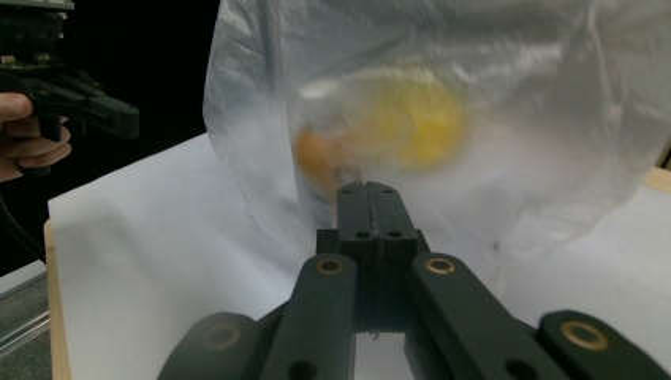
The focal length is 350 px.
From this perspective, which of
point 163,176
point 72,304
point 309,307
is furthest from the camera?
point 163,176

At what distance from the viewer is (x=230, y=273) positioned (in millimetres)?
331

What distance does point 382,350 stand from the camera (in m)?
0.251

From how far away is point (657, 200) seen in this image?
32.0cm

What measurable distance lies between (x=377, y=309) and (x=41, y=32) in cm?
37.7

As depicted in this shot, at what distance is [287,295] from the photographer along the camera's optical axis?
30.1 cm

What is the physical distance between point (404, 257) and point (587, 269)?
0.903 ft

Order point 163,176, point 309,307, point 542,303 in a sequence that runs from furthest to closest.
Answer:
point 163,176 > point 542,303 > point 309,307

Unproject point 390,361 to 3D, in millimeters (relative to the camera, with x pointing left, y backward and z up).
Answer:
(-39, -243, -122)

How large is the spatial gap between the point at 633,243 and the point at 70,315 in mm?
505

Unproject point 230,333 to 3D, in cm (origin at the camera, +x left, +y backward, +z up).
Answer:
(1.6, -5.4, -2.3)

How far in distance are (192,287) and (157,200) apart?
179 millimetres

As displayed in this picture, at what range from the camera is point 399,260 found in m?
0.079

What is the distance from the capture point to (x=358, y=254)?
0.080 meters

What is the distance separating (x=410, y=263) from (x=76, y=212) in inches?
20.58

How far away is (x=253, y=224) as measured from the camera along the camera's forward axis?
383mm

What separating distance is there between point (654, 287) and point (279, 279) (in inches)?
11.64

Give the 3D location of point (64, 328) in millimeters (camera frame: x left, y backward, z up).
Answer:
(244, -308, -125)

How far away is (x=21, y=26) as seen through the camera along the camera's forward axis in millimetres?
280

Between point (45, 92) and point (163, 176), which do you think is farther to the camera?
point (163, 176)

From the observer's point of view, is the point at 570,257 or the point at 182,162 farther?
the point at 182,162

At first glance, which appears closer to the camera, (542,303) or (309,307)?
(309,307)

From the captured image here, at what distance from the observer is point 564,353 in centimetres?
5.0
